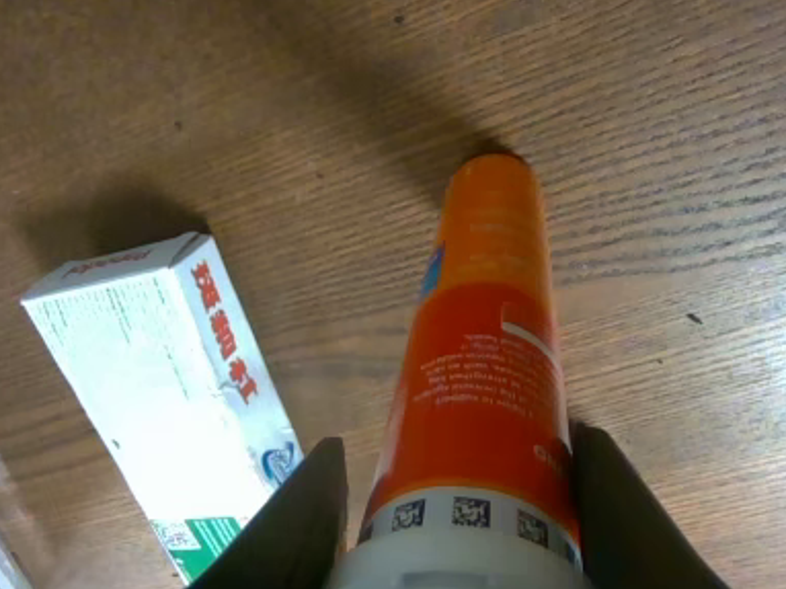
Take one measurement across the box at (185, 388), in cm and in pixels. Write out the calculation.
Actual size ≈ 5.4 cm
Edges: (100, 438), (256, 347)
Size in the image = √((256 - 100)² + (438 - 347)²) = 181 px
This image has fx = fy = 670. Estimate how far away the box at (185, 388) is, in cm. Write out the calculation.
Depth = focal length · actual size / size in the image = 670 · 5.4 / 181 = 20.0 cm
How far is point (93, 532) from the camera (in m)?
0.264
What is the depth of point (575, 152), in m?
0.187
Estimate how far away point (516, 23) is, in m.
0.176
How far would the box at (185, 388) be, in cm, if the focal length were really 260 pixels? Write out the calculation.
Depth = focal length · actual size / size in the image = 260 · 5.4 / 181 = 7.8 cm
